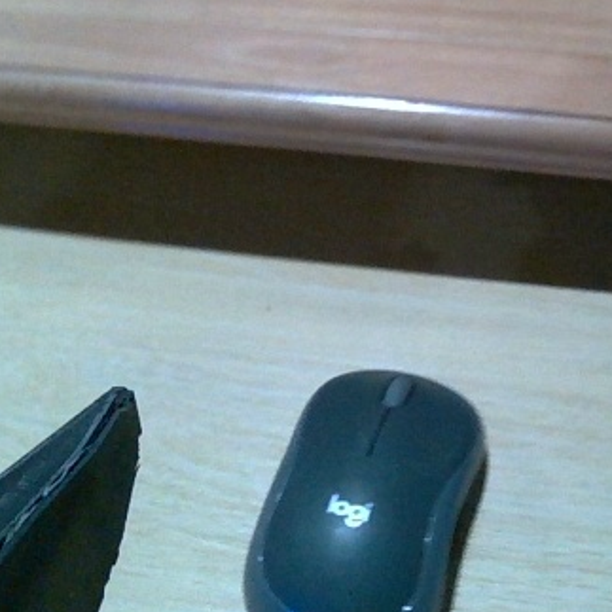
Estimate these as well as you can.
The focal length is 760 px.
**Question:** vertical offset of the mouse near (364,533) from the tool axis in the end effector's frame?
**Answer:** down: 0.093 m

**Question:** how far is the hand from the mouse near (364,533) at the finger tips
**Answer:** 0.111 m

